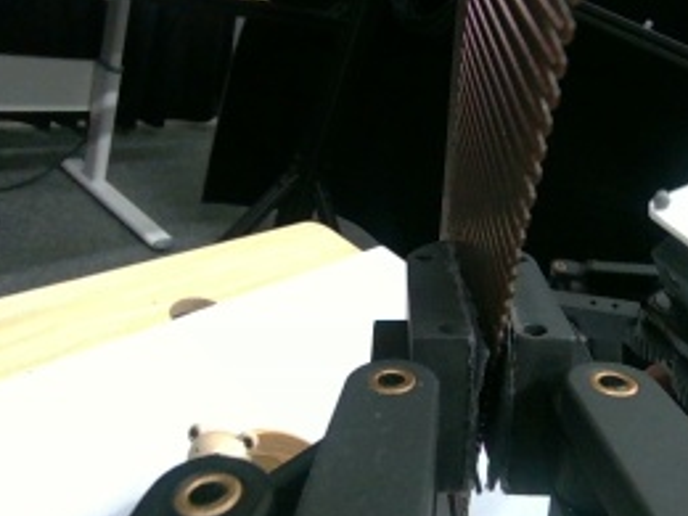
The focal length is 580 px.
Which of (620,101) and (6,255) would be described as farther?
(6,255)

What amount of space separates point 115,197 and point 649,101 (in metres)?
1.49

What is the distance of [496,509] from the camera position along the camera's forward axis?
401 mm

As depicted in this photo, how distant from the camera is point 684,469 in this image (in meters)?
0.05

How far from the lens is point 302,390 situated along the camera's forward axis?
0.45 metres

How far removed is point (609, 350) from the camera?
25.6cm

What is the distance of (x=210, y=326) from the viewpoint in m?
0.48

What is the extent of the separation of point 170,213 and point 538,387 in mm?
1910

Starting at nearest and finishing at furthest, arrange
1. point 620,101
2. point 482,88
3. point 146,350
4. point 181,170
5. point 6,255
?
point 482,88
point 146,350
point 620,101
point 6,255
point 181,170

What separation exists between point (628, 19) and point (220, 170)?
1.21 metres

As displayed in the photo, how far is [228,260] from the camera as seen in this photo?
1.956 ft

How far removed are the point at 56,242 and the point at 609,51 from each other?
4.752 feet

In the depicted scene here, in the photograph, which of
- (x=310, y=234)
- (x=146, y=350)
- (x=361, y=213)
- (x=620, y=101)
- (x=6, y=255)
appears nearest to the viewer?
(x=146, y=350)

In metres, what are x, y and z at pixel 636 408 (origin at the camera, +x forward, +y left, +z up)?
(0.063, -0.034, -0.018)

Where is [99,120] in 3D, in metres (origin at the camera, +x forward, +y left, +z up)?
(1.750, 0.700, 0.398)

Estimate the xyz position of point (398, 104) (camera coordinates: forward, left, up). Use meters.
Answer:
(1.543, -0.149, 0.415)

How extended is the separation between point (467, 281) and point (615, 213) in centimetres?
125.7

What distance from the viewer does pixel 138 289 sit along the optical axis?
521 mm

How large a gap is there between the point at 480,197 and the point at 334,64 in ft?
4.81

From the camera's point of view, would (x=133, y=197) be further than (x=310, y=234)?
Yes

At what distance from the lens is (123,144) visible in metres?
2.17

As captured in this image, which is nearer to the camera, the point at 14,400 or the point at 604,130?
the point at 14,400

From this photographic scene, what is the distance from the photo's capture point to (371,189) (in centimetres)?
166.9
